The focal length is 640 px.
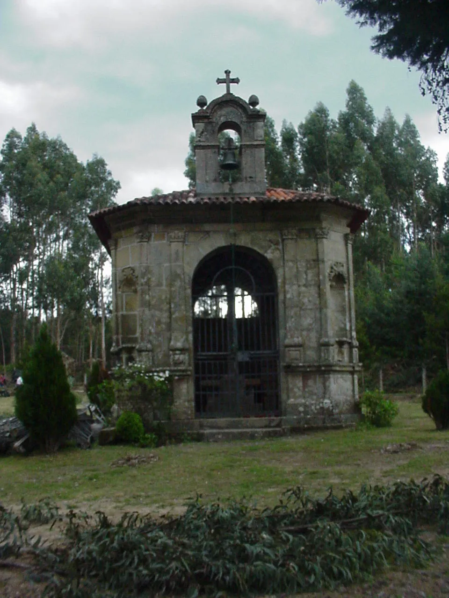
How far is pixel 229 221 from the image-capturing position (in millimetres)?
13414

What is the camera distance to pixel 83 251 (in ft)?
117

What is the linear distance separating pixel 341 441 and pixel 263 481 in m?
3.70

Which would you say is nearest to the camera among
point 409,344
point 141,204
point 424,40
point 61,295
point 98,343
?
point 424,40

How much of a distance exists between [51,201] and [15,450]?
26945 millimetres

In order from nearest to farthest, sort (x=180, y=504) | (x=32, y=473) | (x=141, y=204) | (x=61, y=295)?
(x=180, y=504) < (x=32, y=473) < (x=141, y=204) < (x=61, y=295)

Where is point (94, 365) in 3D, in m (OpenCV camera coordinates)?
(-4.02, 2.04, 19.64)

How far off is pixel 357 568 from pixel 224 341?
1040 cm

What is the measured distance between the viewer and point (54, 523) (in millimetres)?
5492

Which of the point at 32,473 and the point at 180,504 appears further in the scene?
the point at 32,473

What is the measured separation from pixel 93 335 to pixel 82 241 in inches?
627

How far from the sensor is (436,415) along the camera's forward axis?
12.0 meters

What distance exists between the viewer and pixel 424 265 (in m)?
26.9

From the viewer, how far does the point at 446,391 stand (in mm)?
11852

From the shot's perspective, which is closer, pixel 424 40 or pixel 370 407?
pixel 424 40

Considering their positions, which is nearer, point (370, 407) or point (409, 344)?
point (370, 407)

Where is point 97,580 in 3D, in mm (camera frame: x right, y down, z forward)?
(-834, 1858, 4199)

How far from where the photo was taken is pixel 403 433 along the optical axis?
11.9 m

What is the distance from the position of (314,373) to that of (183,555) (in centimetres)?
903

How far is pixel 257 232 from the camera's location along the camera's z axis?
44.1 ft

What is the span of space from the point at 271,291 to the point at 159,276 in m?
2.46

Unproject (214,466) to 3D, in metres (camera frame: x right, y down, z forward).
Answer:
(-0.14, 2.40, 9.10)

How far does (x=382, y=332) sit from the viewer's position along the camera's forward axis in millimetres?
27578
